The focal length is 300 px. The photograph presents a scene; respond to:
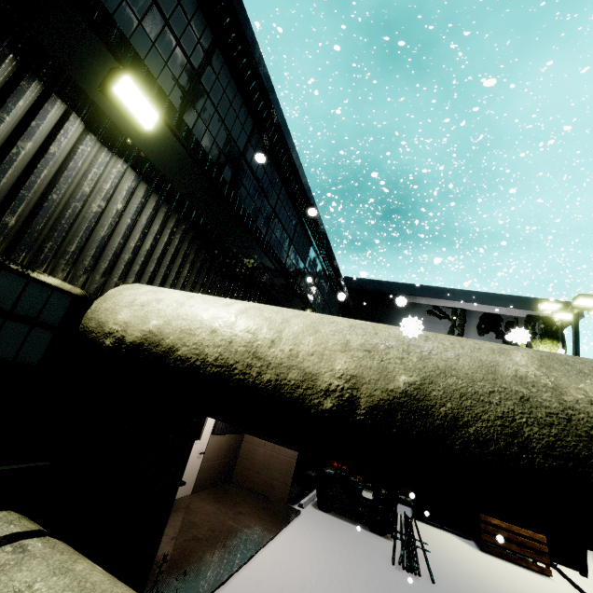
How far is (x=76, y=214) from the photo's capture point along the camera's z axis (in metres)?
2.58

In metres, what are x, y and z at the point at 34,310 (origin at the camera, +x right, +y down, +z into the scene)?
(-2.20, 0.11, 2.51)

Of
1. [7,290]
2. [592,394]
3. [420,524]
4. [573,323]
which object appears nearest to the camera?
[592,394]

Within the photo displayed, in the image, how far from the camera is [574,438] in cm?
145

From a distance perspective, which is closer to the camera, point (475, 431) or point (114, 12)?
point (475, 431)

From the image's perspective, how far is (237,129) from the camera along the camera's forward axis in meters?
4.69

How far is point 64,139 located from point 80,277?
3.72 ft

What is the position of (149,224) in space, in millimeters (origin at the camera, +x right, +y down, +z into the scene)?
(-1610, -792, 3272)

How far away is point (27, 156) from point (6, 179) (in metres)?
0.24

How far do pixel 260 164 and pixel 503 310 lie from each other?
15561mm

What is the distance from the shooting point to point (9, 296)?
235cm

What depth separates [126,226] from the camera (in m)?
3.02

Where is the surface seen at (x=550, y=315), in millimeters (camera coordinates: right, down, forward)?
(12474, 940, 14648)

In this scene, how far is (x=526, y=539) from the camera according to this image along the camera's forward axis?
10.1 m

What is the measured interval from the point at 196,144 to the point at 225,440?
8.43 metres

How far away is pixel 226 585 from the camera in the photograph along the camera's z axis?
4.98 metres

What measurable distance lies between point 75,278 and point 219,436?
25.0 feet

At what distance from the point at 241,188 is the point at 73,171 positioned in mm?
2802

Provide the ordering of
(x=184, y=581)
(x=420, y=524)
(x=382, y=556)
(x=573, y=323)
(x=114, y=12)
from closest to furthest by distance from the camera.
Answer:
1. (x=114, y=12)
2. (x=184, y=581)
3. (x=382, y=556)
4. (x=420, y=524)
5. (x=573, y=323)

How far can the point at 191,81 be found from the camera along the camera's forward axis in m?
3.72

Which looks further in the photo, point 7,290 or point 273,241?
point 273,241

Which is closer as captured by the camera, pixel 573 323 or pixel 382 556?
pixel 382 556

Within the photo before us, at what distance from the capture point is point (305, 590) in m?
5.42
